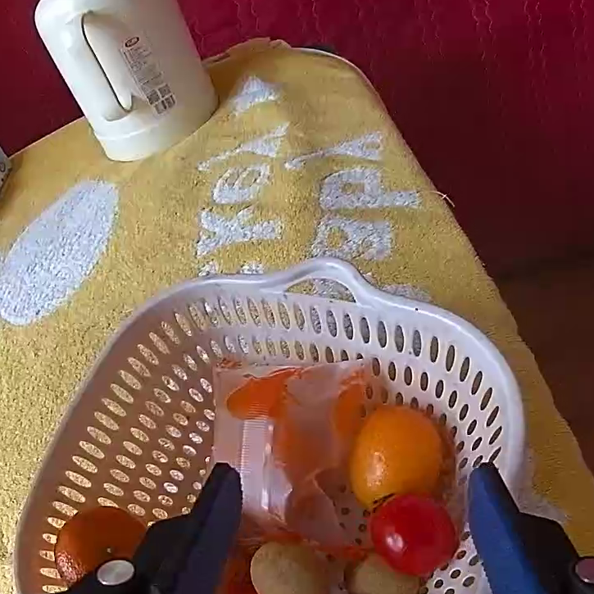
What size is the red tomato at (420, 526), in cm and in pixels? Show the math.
True size: about 2.7 cm
Opposite edges: (385, 559), (443, 506)
Apparent size = sqrt((443 - 385)^2 + (559 - 506)^2) = 79 px
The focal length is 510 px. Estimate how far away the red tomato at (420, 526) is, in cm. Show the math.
Distance = focal length * true size / apparent size = 510 * 2.7 / 79 = 17.4 cm
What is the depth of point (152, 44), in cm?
34.4
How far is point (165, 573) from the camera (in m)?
0.078
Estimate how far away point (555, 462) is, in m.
0.215
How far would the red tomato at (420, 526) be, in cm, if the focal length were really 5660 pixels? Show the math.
Distance = focal length * true size / apparent size = 5660 * 2.7 / 79 = 193.4 cm
